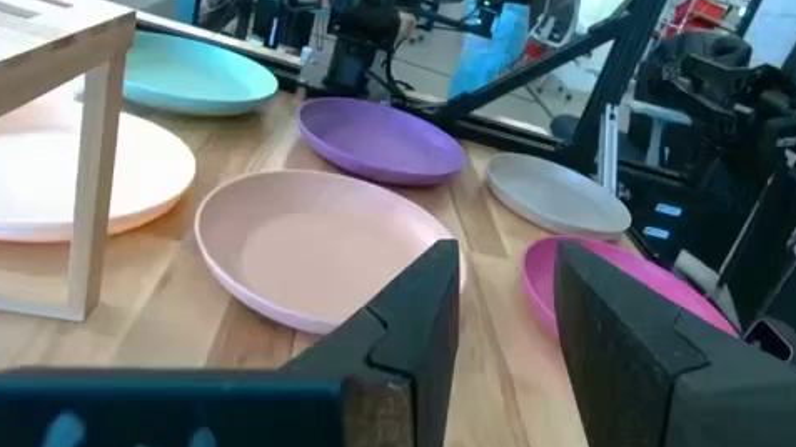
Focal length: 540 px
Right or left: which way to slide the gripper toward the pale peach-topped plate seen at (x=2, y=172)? left
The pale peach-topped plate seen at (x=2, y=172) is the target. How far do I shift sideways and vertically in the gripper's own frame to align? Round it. 33 centimetres left; 7 centimetres down
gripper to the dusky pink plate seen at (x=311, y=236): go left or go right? left
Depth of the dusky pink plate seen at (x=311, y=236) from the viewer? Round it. 43 centimetres
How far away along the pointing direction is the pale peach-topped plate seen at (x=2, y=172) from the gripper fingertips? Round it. 25 centimetres
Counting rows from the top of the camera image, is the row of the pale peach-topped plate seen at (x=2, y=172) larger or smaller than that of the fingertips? smaller
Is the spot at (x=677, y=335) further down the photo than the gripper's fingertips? yes
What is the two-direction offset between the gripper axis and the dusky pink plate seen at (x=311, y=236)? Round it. 13 centimetres left; 14 centimetres down
